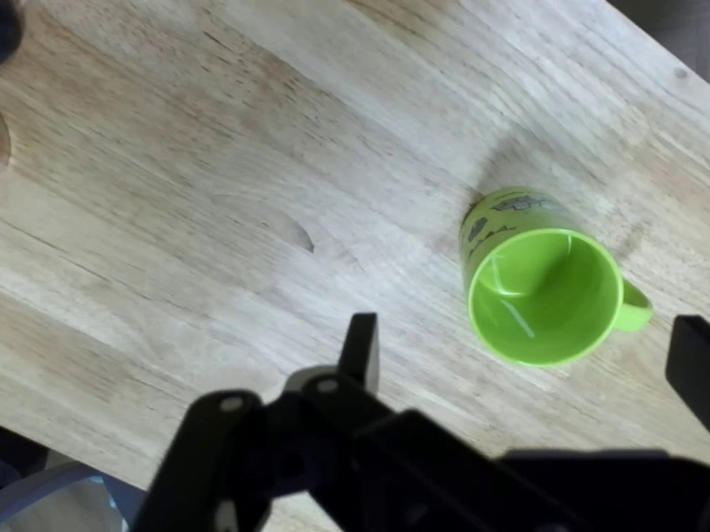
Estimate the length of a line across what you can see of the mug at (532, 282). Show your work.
Actual size: about 12.0 cm
Edges: (470, 208), (590, 351)
Size in pixels = sqrt((590 - 470)^2 + (351 - 208)^2) = 187 px
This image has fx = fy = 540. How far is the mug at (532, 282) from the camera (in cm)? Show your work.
Distance from the camera = focal length * actual size / size in pixels = 540 * 12.0 / 187 = 34.7 cm
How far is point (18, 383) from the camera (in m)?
0.431
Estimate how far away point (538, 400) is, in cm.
43.9
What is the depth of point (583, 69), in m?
0.343
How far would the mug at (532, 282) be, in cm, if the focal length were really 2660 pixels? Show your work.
Distance from the camera = focal length * actual size / size in pixels = 2660 * 12.0 / 187 = 170.7 cm
